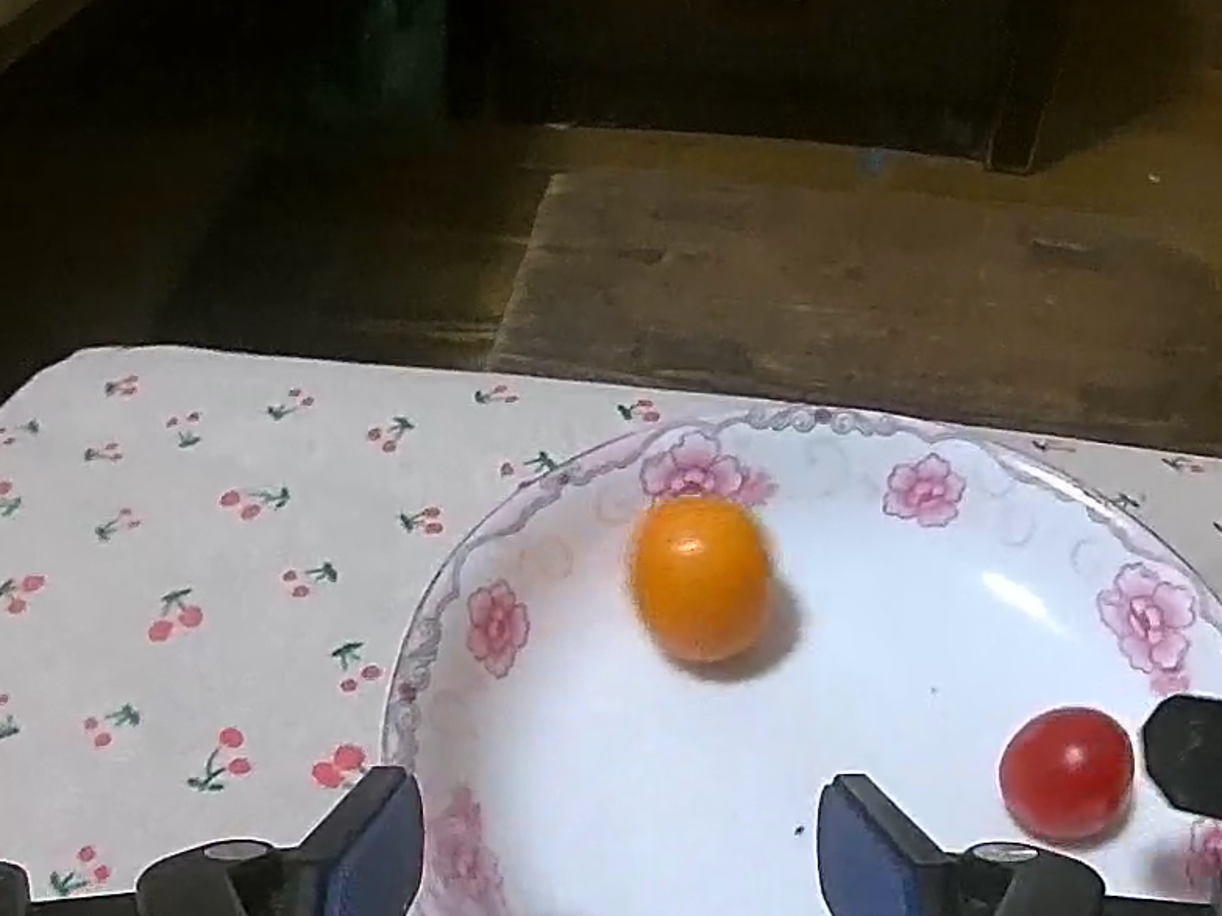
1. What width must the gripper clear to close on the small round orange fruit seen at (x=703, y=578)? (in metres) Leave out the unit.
0.032
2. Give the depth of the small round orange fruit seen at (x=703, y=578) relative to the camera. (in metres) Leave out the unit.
0.238
